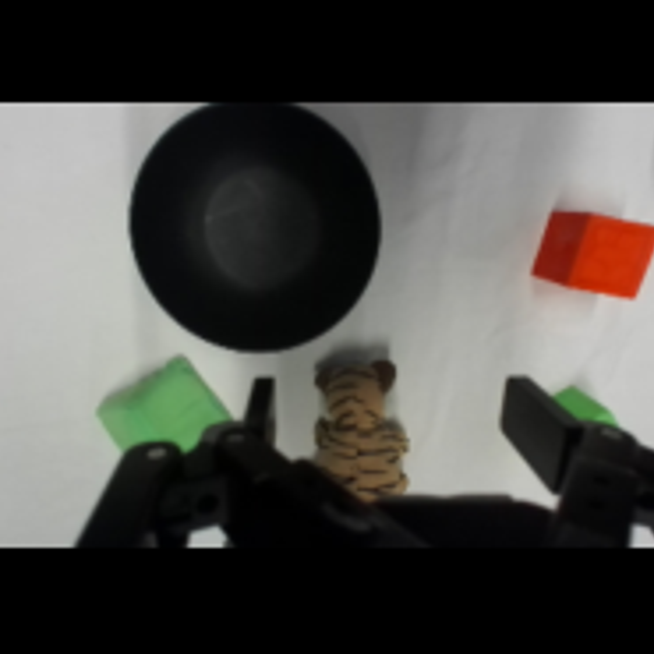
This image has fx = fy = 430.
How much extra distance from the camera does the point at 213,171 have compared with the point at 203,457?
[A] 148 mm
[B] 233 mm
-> B
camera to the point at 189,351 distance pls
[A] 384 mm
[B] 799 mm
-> A
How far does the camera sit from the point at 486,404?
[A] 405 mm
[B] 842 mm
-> A
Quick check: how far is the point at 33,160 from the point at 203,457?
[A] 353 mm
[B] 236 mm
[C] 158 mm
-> A
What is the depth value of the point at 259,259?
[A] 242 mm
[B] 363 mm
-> B
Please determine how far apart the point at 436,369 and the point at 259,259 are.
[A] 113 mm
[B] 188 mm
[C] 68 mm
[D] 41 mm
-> B
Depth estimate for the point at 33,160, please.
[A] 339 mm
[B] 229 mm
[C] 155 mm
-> A
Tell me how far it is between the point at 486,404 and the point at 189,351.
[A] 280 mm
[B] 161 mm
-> A
